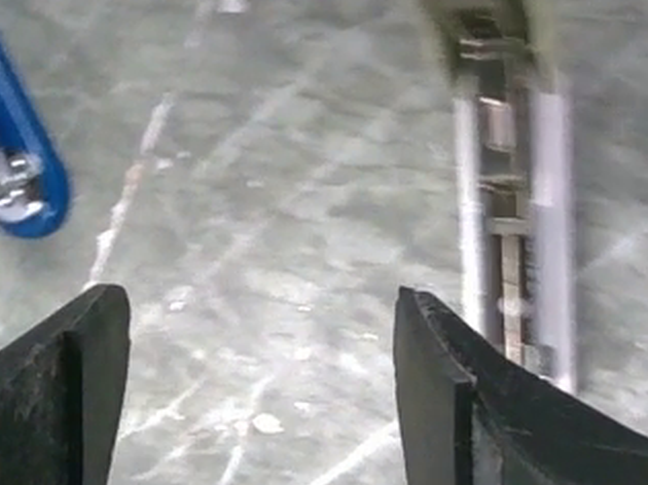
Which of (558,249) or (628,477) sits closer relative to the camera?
(628,477)

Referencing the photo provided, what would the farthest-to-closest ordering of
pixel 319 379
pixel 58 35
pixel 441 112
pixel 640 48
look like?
1. pixel 58 35
2. pixel 319 379
3. pixel 441 112
4. pixel 640 48

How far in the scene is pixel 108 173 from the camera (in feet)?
1.056

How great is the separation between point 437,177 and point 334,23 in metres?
0.059

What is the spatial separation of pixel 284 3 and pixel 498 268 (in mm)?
112

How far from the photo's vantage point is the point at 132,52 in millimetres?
313

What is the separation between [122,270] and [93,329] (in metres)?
0.187

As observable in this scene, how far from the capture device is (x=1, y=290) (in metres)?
0.347

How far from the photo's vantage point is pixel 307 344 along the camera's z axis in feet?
0.980

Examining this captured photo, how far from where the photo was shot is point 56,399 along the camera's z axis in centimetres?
12.2

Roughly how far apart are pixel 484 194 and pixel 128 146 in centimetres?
13.8

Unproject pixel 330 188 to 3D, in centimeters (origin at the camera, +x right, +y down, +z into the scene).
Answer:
(0.2, -1.8, 29.0)

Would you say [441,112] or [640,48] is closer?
[640,48]

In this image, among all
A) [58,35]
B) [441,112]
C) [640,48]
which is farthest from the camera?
[58,35]

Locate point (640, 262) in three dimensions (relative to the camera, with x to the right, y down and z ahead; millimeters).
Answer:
(89, 5, 256)

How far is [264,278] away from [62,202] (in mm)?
85

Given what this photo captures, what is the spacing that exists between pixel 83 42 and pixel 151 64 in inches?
1.20

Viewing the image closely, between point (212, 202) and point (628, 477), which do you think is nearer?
point (628, 477)

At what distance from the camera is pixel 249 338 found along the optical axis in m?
0.307

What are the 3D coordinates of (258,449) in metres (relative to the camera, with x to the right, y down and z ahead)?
(-0.023, 0.071, 0.311)

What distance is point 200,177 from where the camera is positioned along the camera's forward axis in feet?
1.010

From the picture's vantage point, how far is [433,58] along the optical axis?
27.2 centimetres

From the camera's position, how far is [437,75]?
0.272 metres
